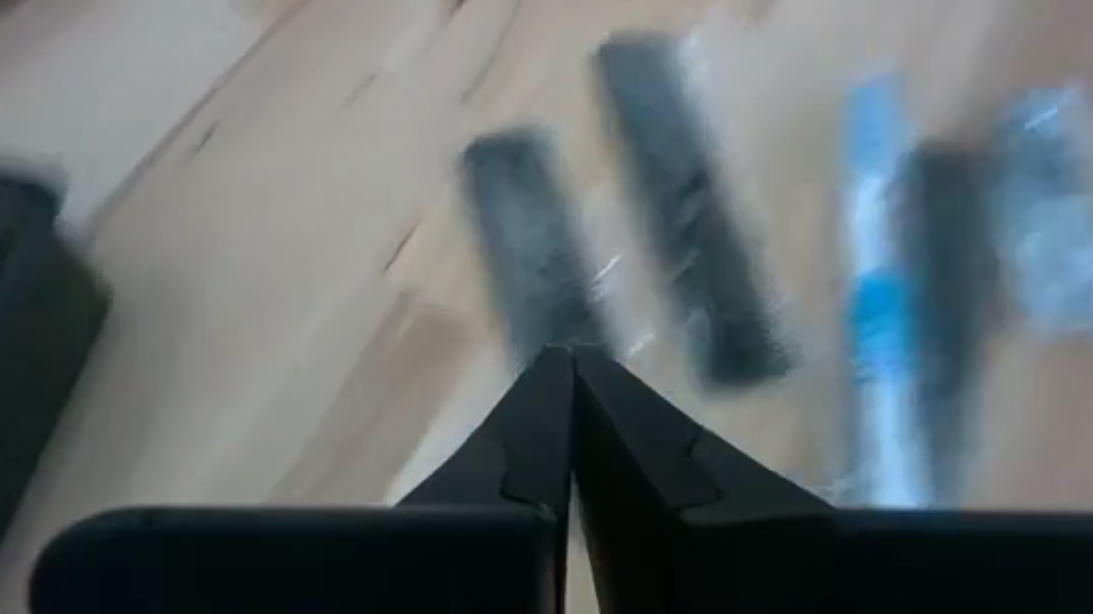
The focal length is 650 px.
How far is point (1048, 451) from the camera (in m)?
0.176
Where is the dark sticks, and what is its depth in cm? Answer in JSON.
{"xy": [677, 196], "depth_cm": 20.8}
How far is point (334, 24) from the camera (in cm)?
23.6
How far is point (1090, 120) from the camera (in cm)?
21.7
